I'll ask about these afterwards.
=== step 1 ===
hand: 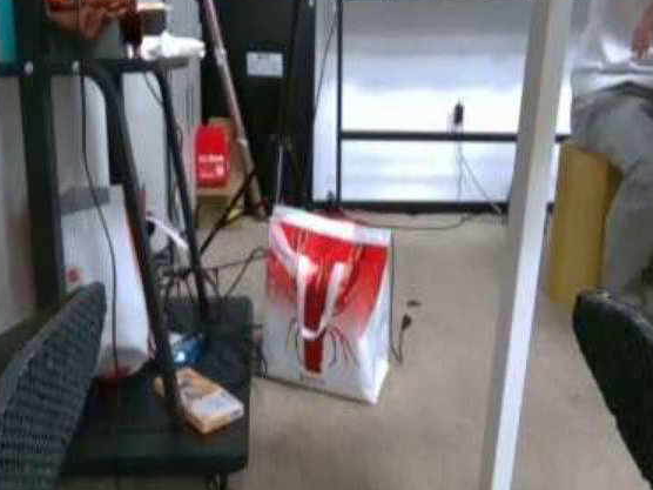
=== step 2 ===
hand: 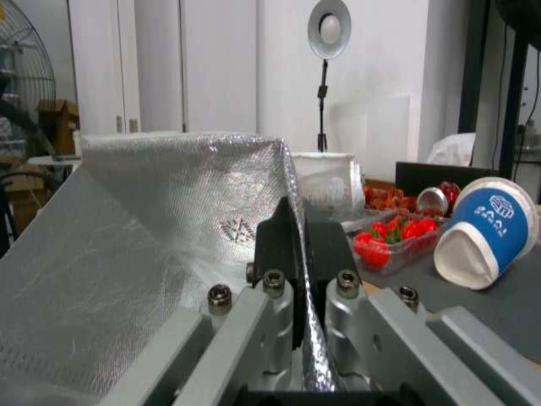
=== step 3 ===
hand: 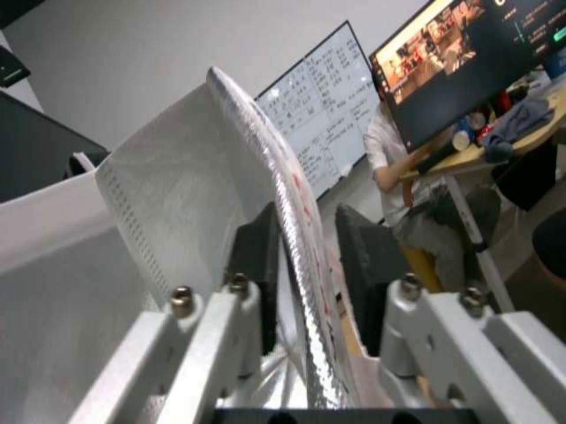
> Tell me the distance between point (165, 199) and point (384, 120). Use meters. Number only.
1.6
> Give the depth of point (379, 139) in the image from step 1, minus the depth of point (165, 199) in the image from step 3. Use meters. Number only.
2.6
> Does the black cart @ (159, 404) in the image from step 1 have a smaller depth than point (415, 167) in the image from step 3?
Yes
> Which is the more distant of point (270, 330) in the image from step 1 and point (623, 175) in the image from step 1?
point (623, 175) in the image from step 1
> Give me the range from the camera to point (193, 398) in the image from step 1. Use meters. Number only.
1.1
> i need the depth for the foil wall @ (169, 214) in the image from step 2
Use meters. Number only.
0.2
